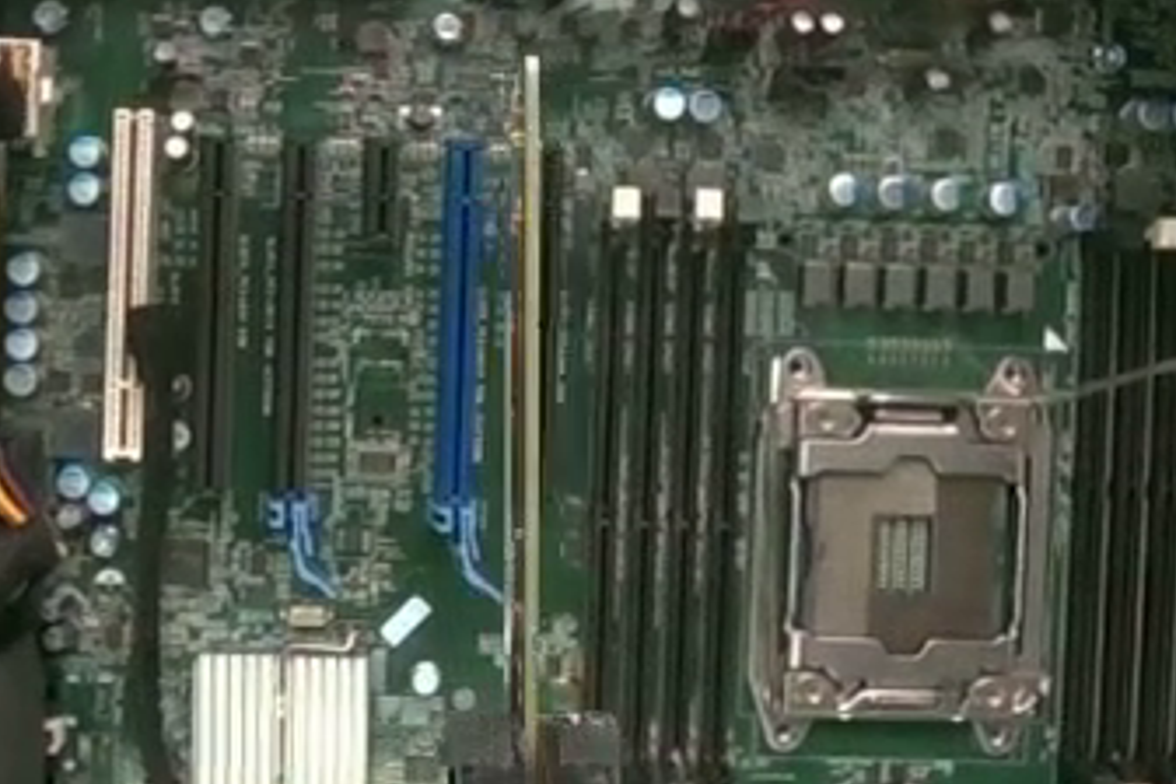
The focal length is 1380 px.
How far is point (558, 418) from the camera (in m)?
0.352
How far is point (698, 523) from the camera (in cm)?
35.1
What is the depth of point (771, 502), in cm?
35.2
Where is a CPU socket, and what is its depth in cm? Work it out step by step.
Position in the image: (897, 502)
Edge pixels: (895, 719), (906, 394)
Span in pixels = sqrt((906 - 895)**2 + (719 - 394)**2) = 325 px
True span ~ 8.3 cm
Distance = focal length * true span / span in pixels = 1380 * 8.3 / 325 = 35.2 cm
